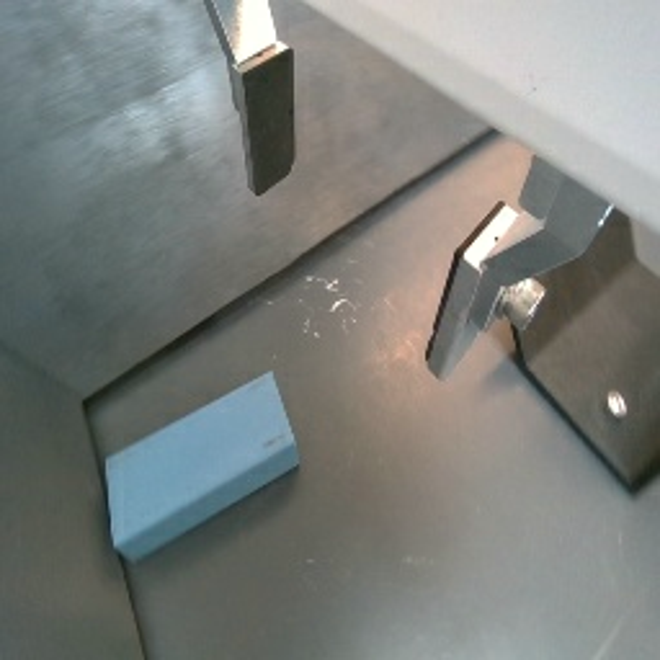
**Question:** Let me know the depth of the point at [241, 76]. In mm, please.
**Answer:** 132 mm

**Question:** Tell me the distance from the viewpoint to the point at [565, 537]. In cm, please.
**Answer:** 21.6 cm

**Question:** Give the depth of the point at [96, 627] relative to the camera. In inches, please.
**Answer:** 7.5 in

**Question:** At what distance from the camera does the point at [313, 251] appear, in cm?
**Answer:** 32.4 cm

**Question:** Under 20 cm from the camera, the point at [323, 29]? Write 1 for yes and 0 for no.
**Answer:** 0

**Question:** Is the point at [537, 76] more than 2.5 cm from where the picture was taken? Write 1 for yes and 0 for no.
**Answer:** 1

